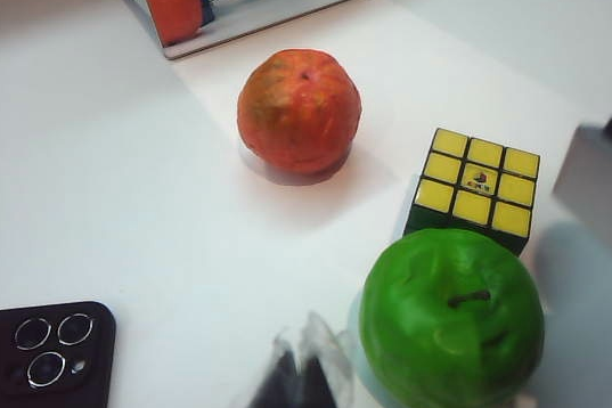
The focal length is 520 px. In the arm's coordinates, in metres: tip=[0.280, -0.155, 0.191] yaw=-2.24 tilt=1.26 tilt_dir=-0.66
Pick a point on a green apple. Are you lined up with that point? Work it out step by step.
Green apple: pixel (453, 335)
Spot straight below the gripper: below the picture
Gap right in the picture ≈ 0.049 m
Gap up in the picture ≈ 0.053 m
Picture right, in the arm's axes = (cos(yaw), sin(yaw)) = (cos(-2.24), sin(-2.24)) = (-0.620, -0.784)
Picture up, in the arm's axes = (-sin(yaw), cos(yaw)) = (0.784, -0.620)
Move = gap right * picture right + gap up * picture up = 0.049 * (-0.620, -0.784) + 0.053 * (0.784, -0.620) = (0.011, -0.071) m
Goal = tip + move = (0.280, -0.155) + (0.011, -0.071) = (0.291, -0.226) m
Length of the move = sqrt(0.011^2 + (-0.071)^2) = 0.072 m
Lined up (within 0.02 m)? 0.072 >= 0.02, so no
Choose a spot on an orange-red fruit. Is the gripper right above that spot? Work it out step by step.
Orange-red fruit: pixel (299, 109)
Spot straight below the gripper: below the picture
Gap right in the picture ≈ -0.020 m
Gap up in the picture ≈ 0.179 m
Picture right, in the arm's axes = (cos(yaw), sin(yaw)) = (cos(-2.24), sin(-2.24)) = (-0.620, -0.784)
Picture up, in the arm's axes = (-sin(yaw), cos(yaw)) = (0.784, -0.620)
Move = gap right * picture right + gap up * picture up = -0.020 * (-0.620, -0.784) + 0.179 * (0.784, -0.620) = (0.153, -0.095) m
Goal = tip + move = (0.280, -0.155) + (0.153, -0.095) = (0.433, -0.250) m
Length of the move = sqrt(0.153^2 + (-0.095)^2) = 0.180 m
Lined up (within 0.02 m)? 0.180 >= 0.02, so no
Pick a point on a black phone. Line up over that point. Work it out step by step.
Black phone: pixel (31, 366)
Spot straight below the gripper: below the picture
Gap right in the picture ≈ -0.136 m
Gap up in the picture ≈ 0.057 m
Picture right, in the arm's axes = (cos(yaw), sin(yaw)) = (cos(-2.24), sin(-2.24)) = (-0.620, -0.784)
Picture up, in the arm's axes = (-sin(yaw), cos(yaw)) = (0.784, -0.620)
Move = gap right * picture right + gap up * picture up = -0.136 * (-0.620, -0.784) + 0.057 * (0.784, -0.620) = (0.129, 0.071) m
Goal = tip + move = (0.280, -0.155) + (0.129, 0.071) = (0.409, -0.084) m
Length of the move = sqrt(0.129^2 + 0.071^2) = 0.147 m
Lined up to begin with (within 0.02 m)? 0.147 >= 0.02, so no
